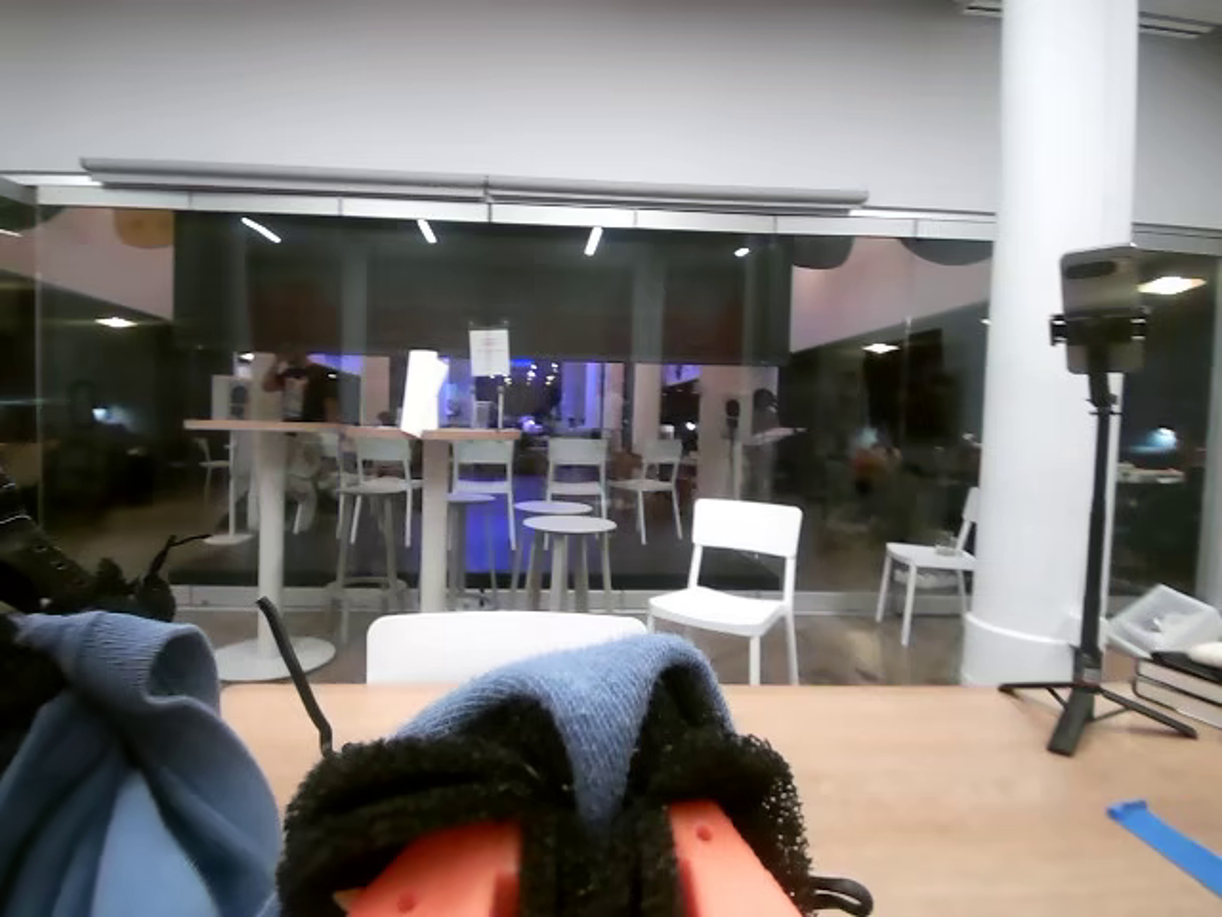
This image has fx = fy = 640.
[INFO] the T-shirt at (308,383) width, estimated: 0.23 meters
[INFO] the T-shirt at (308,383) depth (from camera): 2.83 meters
